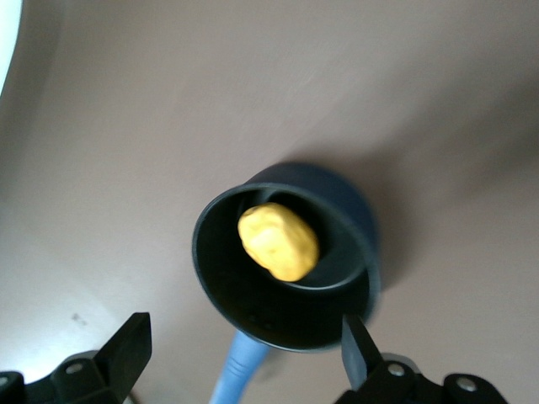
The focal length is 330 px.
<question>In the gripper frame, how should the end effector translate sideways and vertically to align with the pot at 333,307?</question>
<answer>Right by 76 mm and down by 68 mm</answer>
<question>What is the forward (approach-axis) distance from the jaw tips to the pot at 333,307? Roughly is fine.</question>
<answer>~165 mm</answer>
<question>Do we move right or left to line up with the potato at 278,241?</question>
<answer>Right</answer>
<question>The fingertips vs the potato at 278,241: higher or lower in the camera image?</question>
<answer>Lower</answer>
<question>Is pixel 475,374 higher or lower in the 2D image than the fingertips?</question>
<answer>Lower</answer>
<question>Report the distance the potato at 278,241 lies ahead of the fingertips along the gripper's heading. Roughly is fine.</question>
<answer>~145 mm</answer>
